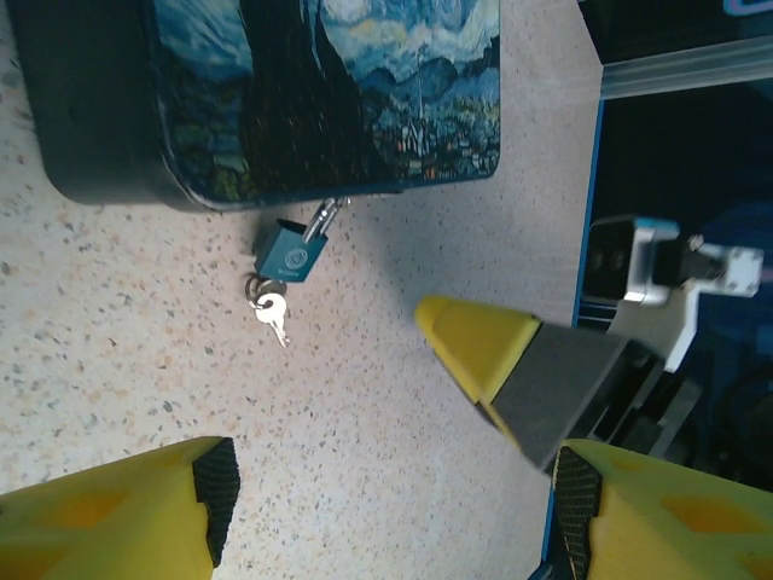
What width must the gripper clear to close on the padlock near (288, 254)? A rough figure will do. Roughly 1 inch
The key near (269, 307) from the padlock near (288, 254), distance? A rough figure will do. Roughly 1 inch
